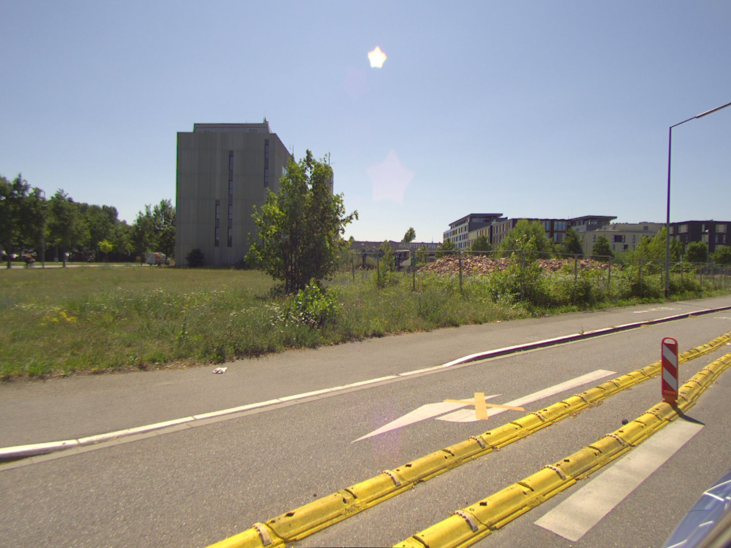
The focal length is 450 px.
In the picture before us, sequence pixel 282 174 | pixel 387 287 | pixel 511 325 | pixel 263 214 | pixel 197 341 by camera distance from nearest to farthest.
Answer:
pixel 197 341
pixel 511 325
pixel 263 214
pixel 282 174
pixel 387 287

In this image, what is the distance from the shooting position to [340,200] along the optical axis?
1703cm

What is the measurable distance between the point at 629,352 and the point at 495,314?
4.32 m

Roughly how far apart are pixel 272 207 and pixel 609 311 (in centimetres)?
1200

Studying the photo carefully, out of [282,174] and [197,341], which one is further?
[282,174]

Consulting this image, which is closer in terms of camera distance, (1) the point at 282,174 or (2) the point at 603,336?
(2) the point at 603,336

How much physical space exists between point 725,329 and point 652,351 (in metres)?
5.50

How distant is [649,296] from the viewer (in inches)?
817

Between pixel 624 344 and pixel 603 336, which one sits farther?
pixel 603 336

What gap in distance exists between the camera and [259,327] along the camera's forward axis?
8.30m

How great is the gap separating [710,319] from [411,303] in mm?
9869

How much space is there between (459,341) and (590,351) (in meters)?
2.32

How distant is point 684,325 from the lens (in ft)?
43.4

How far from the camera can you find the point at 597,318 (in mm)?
13208

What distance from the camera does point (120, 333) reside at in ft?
26.1

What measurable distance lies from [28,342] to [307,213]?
35.4 feet

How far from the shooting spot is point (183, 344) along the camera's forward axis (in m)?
7.11

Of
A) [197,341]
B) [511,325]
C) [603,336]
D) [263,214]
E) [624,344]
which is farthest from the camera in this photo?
[263,214]

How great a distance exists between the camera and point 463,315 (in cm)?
1176

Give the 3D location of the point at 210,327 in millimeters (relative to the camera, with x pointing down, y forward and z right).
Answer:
(951, 8372, -2890)

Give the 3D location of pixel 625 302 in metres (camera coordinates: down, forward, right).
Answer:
(1.10, 18.64, 10.51)

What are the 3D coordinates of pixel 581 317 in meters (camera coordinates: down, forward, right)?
(1.24, 13.67, 6.42)

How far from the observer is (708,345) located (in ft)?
29.2
